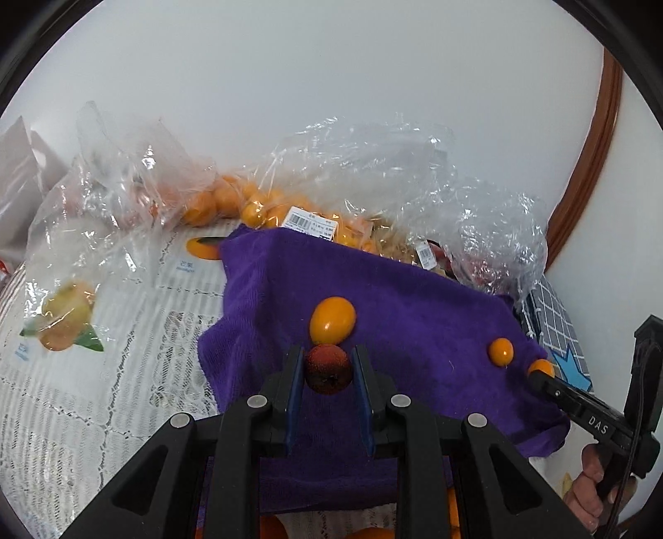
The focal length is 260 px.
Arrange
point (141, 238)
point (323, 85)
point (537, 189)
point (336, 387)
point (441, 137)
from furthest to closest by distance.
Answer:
point (537, 189) > point (323, 85) > point (441, 137) > point (141, 238) > point (336, 387)

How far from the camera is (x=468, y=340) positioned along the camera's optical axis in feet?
0.862

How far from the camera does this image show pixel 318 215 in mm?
286

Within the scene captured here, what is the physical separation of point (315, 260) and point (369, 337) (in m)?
0.085

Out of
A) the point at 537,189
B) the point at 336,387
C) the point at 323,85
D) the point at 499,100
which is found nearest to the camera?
the point at 336,387

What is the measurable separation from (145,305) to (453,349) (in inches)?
11.27

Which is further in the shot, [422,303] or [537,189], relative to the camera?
[537,189]

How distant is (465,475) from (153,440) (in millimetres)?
90

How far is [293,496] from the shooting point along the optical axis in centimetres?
8.1

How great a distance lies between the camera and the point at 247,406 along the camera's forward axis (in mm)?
73

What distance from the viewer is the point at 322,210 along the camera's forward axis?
0.293 m

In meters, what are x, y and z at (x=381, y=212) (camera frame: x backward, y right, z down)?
(-0.329, 0.071, -0.099)

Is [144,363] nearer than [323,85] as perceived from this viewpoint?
Yes

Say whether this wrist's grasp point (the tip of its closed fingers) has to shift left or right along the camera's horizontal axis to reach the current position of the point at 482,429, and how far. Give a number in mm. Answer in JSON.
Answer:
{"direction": "right", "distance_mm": 48}

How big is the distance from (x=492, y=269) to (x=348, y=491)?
0.371 m

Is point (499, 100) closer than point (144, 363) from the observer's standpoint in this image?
No

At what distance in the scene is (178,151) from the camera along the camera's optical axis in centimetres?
19.6

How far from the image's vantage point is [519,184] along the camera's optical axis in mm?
410

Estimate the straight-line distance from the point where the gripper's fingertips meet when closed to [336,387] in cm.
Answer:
2.4

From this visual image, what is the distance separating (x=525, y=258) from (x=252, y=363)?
39.9cm

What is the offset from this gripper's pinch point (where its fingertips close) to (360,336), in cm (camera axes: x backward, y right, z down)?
(-8.0, 2.7, 0.7)

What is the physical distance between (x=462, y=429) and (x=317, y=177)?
0.298 m

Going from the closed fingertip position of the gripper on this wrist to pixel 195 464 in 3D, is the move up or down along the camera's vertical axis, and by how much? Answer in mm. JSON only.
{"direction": "down", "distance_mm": 18}

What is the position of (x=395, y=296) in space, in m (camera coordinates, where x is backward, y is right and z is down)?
(-0.267, 0.072, 0.011)

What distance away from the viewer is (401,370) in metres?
0.197

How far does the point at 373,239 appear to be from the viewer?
1.009 feet

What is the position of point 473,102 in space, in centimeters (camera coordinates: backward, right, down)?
(-29.5, 24.5, -31.2)
